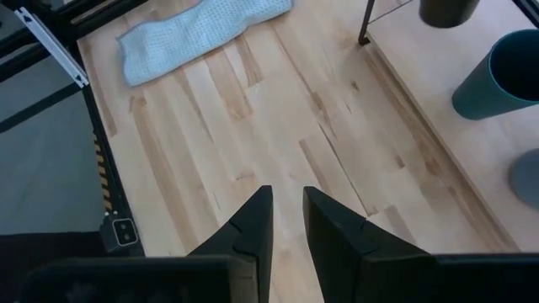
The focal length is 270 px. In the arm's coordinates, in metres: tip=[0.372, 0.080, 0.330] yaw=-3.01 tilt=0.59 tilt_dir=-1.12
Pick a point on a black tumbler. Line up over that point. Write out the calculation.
Black tumbler: pixel (444, 13)
Spot straight below the gripper: (319, 204)
Error right in the image ≈ 0.151 m
Error up in the image ≈ 0.214 m
Image right, in the arm's axes = (cos(yaw), sin(yaw)) = (cos(-3.01), sin(-3.01)) = (-0.991, -0.131)
Image up, in the arm's axes = (-sin(yaw), cos(yaw)) = (0.131, -0.991)
Move = error right × image right + error up × image up = 0.151 × (-0.991, -0.131) + 0.214 × (0.131, -0.991) = (-0.122, -0.232) m
Goal = tip + move = (0.372, 0.080) + (-0.122, -0.232) = (0.250, -0.152) m
Length of the move = √((-0.122)² + (-0.232)²) = 0.262 m
Lined up before moving (within 0.02 m)? 0.262 ≥ 0.02, so no
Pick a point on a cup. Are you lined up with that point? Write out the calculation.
Cup: pixel (498, 89)
Spot straight below the gripper: (319, 204)
Error right in the image ≈ 0.192 m
Error up in the image ≈ 0.118 m
Image right, in the arm's axes = (cos(yaw), sin(yaw)) = (cos(-3.01), sin(-3.01)) = (-0.991, -0.131)
Image up, in the arm's axes = (-sin(yaw), cos(yaw)) = (0.131, -0.991)
Move = error right × image right + error up × image up = 0.192 × (-0.991, -0.131) + 0.118 × (0.131, -0.991) = (-0.175, -0.142) m
Goal = tip + move = (0.372, 0.080) + (-0.175, -0.142) = (0.197, -0.062) m
Length of the move = √((-0.175)² + (-0.142)²) = 0.225 m
Lined up (within 0.02 m)? 0.225 ≥ 0.02, so no
